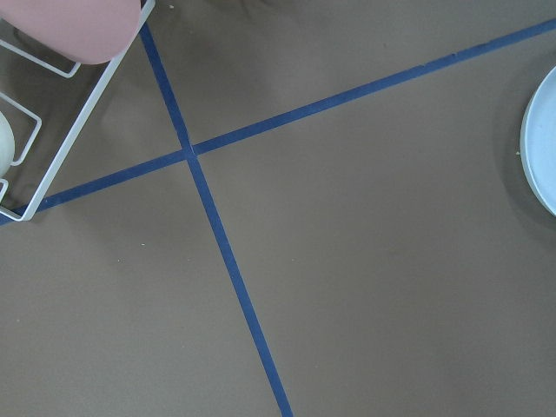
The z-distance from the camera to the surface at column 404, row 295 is 381 millimeters.
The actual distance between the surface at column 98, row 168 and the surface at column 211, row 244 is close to 119 millimeters.
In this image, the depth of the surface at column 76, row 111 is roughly 352 millimeters.
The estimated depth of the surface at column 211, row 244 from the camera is 364 millimeters.
